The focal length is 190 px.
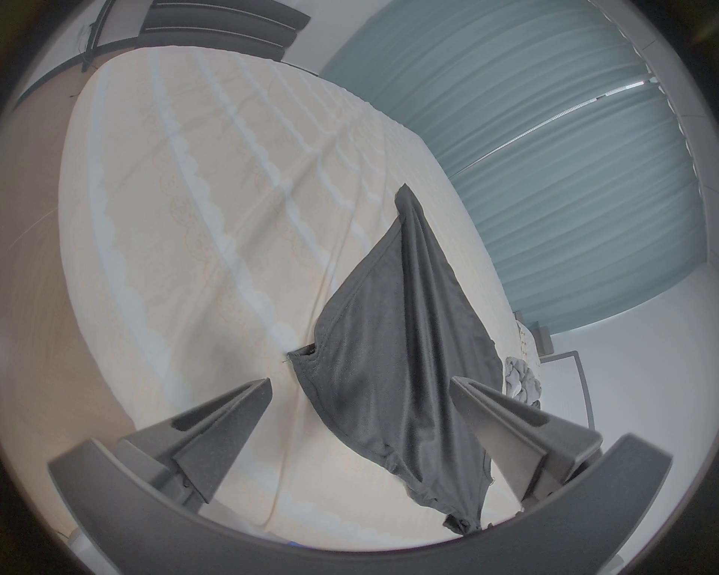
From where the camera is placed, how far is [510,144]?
0.935 m

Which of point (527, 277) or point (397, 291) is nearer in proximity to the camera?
point (397, 291)

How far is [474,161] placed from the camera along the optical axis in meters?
1.133

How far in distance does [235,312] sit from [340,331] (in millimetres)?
81

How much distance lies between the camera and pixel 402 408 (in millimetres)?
177

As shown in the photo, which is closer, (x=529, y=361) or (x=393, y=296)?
(x=393, y=296)

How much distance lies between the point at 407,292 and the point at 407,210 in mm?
158

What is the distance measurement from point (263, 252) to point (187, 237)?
5.7cm

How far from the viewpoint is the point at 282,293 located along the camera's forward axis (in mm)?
140

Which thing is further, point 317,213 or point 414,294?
point 414,294

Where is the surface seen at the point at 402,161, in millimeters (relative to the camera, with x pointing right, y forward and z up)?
(119, 460, 337)

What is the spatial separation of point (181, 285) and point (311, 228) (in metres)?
0.118

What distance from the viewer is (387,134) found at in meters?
0.485

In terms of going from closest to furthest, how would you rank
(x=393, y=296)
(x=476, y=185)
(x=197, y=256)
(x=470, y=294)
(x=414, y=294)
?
(x=197, y=256) → (x=393, y=296) → (x=414, y=294) → (x=470, y=294) → (x=476, y=185)

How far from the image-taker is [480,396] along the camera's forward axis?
63 millimetres

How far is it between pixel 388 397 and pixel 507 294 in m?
1.812

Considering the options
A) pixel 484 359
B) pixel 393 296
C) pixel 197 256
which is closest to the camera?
pixel 197 256

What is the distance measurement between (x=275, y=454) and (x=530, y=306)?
2.075m

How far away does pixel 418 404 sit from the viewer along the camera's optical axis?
194 mm

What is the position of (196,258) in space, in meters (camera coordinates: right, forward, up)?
(-0.106, 0.104, 0.019)

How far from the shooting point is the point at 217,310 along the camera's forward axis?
10.6 centimetres

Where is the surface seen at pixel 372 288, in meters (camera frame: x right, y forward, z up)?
(0.015, 0.203, -0.002)

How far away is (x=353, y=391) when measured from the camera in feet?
0.484
